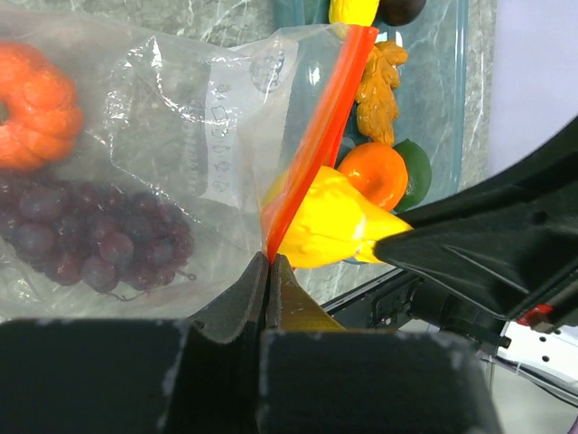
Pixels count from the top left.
### the spot at pixel column 500, row 214 further from lens than the spot at pixel column 461, row 35
Yes or no?
No

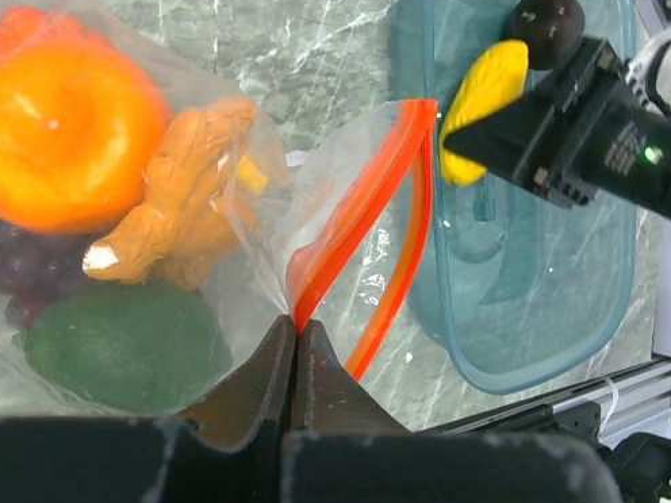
### the spot at pixel column 23, row 30 further from lens than the spot at pixel column 605, row 110
Yes or no?
No

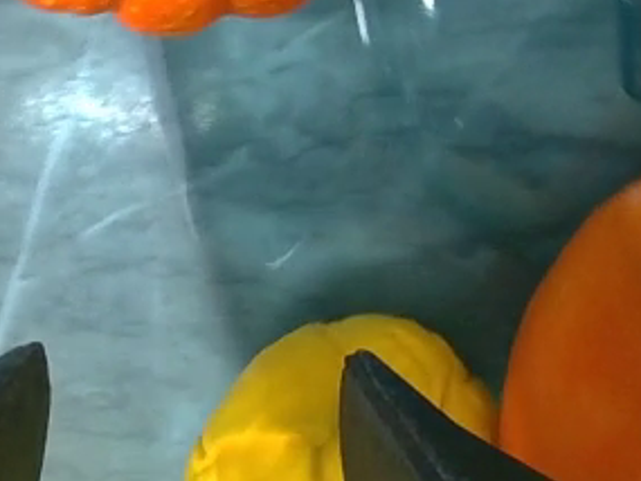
### the spot at pixel column 257, row 309 further from lens than the spot at pixel column 298, row 423
Yes or no?
Yes

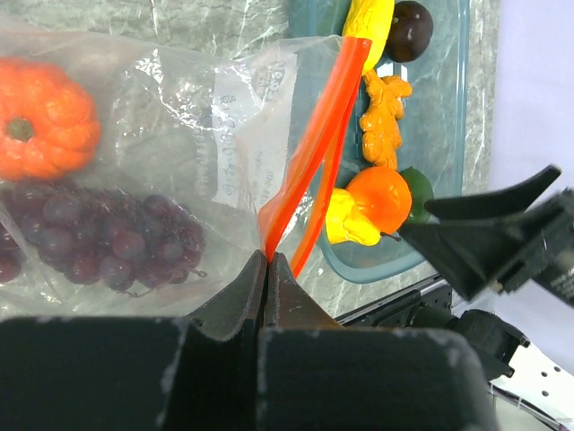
### the spot at pixel column 170, row 260 further from lens than the spot at pixel column 394, row 261
Yes or no?
No

